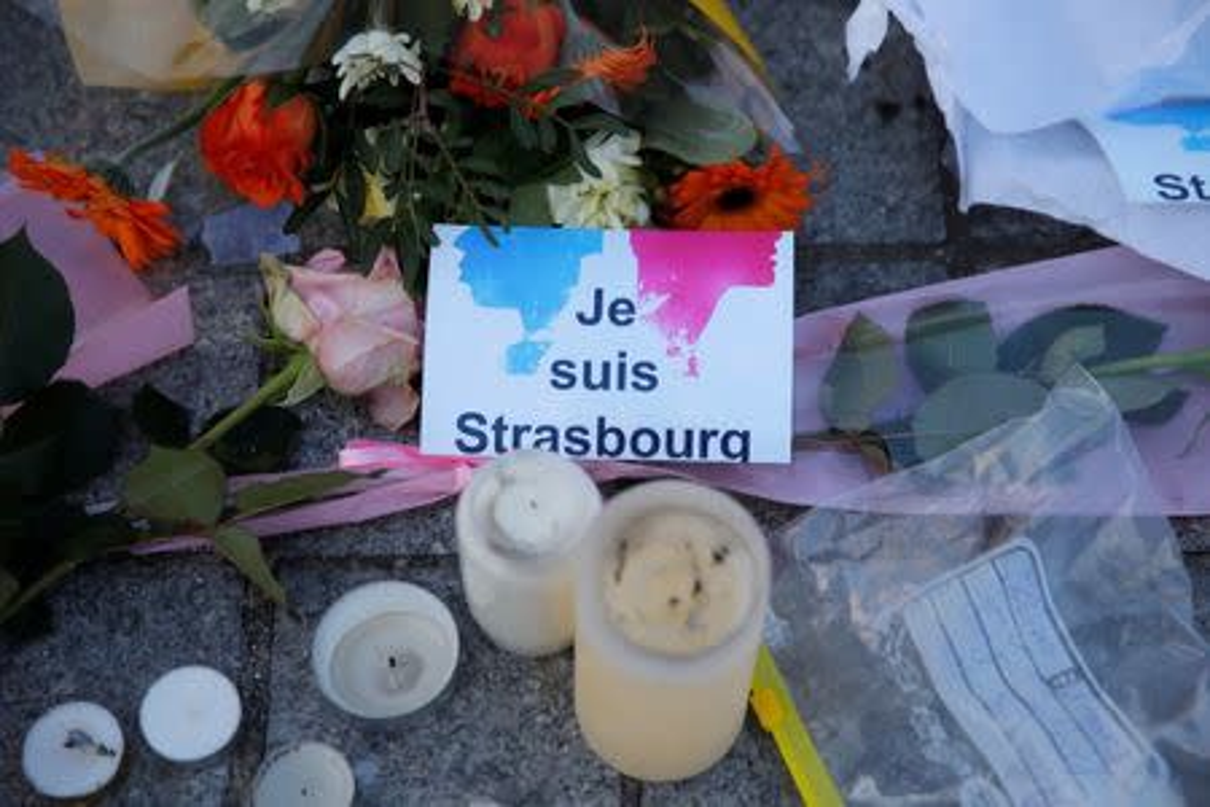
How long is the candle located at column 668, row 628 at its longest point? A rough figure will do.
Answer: 10 cm or so.
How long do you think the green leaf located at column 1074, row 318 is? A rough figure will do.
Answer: It's about 7 cm long.
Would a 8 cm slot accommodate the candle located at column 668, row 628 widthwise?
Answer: Yes.
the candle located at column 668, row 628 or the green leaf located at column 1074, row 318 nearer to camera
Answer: The candle, it seems.
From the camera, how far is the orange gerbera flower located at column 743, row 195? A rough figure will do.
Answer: Roughly 91 cm from the viewpoint.
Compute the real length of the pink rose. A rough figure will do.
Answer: 9 cm, roughly.
